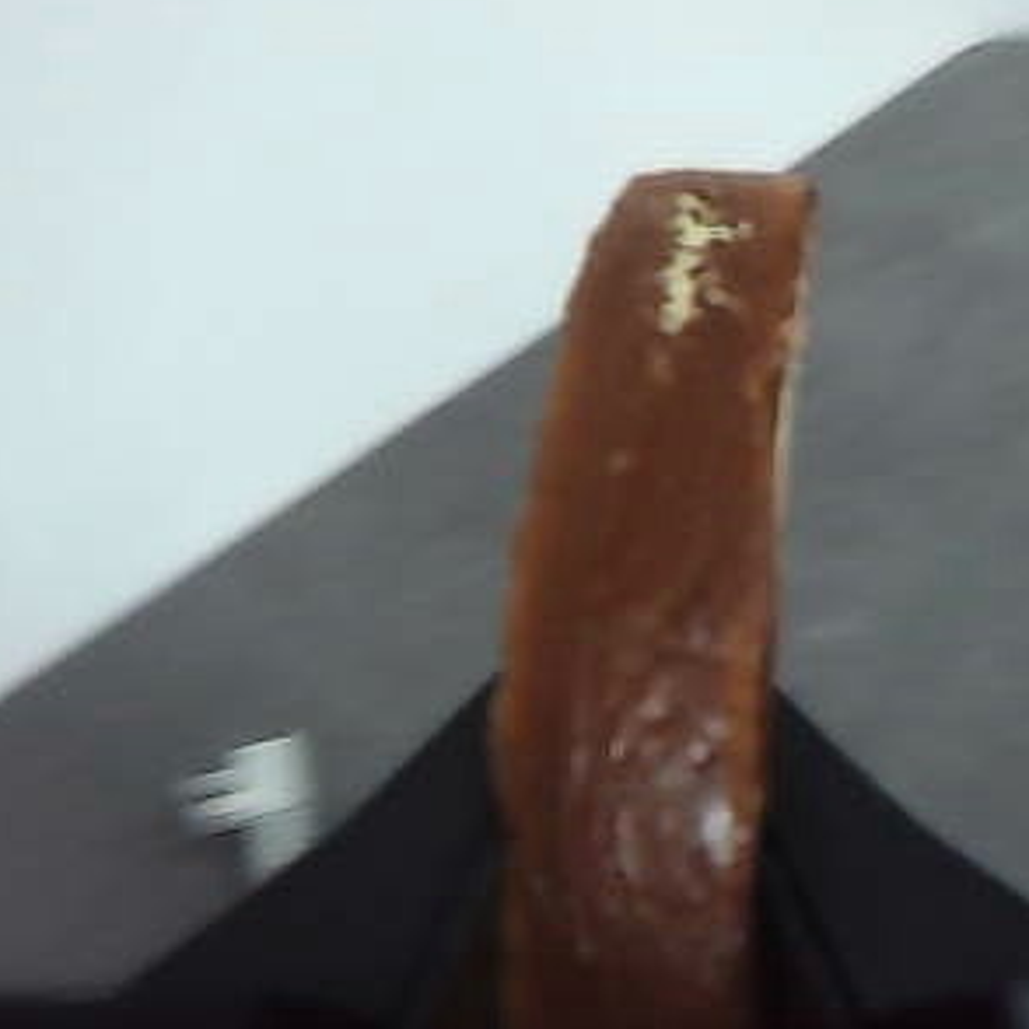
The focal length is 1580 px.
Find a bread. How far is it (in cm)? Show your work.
Location: (649, 575)
Edge pixels: (501, 678), (766, 695)
Apparent size = sqrt((766 - 501)^2 + (695 - 678)^2) = 266 px
Physical size ≈ 1.6 cm
Depth = focal length * physical size / apparent size = 1580 * 1.6 / 266 = 9.5 cm
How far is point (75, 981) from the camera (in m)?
0.588
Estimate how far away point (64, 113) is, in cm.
63.8
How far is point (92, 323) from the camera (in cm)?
68.0
